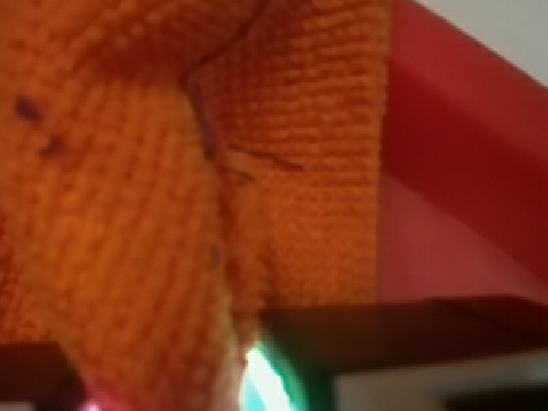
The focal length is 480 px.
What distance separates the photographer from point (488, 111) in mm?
75

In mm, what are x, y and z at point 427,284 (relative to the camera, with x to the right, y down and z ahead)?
(26, 13, 86)

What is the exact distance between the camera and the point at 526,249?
0.288 feet

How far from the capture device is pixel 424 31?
0.075 m

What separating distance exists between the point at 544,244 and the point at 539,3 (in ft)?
0.163

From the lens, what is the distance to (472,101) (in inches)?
2.96

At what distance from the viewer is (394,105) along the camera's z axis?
3.10 inches

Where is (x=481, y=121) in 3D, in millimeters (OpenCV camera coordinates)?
(31, -12, 76)

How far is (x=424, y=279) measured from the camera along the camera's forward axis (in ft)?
0.281

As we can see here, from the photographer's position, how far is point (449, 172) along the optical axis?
8.4 centimetres

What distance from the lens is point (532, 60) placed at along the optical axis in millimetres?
98

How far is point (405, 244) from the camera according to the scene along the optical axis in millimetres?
86

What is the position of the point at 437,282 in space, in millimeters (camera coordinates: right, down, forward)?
(28, 13, 86)
